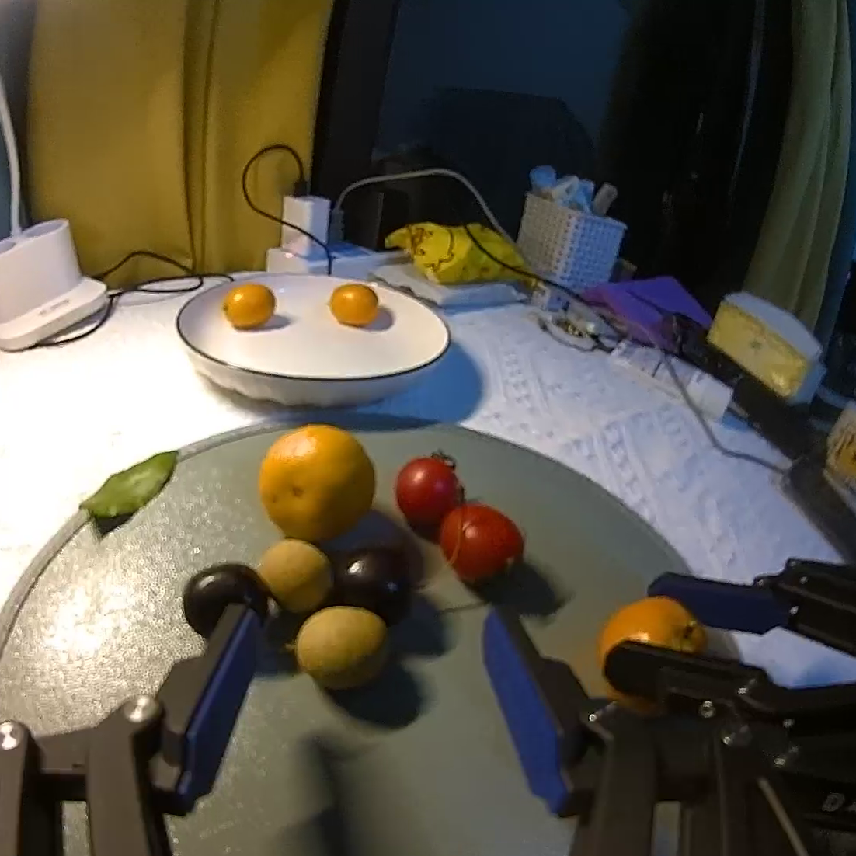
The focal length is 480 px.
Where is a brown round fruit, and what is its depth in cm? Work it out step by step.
Pixel: (340, 646)
Edge pixels: (290, 648), (386, 648)
Size in pixels = 386 - 290 = 96 px
True size ≈ 2.8 cm
Distance from the camera = focal length · true size / size in pixels = 480 · 2.8 / 96 = 14.0 cm
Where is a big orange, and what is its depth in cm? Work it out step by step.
Pixel: (315, 481)
Edge pixels: (264, 509), (369, 456)
Size in pixels = √((369 - 264)² + (509 - 456)²) = 118 px
True size ≈ 4.3 cm
Distance from the camera = focal length · true size / size in pixels = 480 · 4.3 / 118 = 17.5 cm
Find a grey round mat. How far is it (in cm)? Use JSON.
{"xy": [293, 850], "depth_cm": 10.3}
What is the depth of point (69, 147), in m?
0.255
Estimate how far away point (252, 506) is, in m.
0.198
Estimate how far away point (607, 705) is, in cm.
7.3
